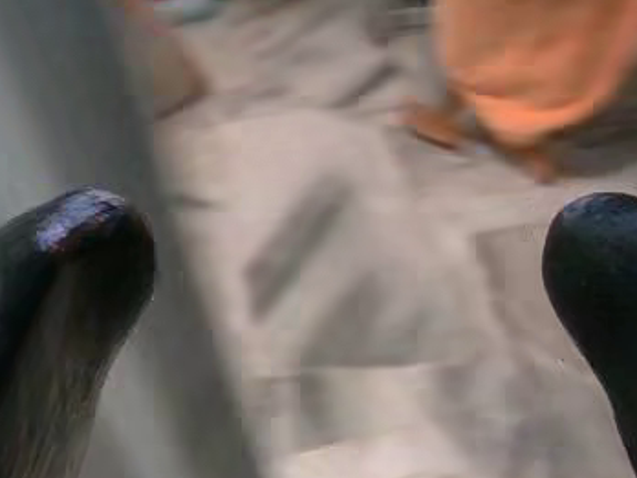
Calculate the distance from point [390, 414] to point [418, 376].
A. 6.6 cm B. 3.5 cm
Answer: A
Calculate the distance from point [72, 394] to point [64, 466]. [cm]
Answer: 0.9 cm
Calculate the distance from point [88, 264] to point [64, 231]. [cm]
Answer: 0.5 cm
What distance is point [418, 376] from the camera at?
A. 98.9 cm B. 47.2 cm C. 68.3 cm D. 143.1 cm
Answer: A
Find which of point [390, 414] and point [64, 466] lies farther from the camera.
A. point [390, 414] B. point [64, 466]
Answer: A
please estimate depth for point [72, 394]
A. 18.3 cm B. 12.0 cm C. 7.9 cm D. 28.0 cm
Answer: C
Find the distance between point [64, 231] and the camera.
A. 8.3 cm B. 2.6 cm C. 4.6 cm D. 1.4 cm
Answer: A
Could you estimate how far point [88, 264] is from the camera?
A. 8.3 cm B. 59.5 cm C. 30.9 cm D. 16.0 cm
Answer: A
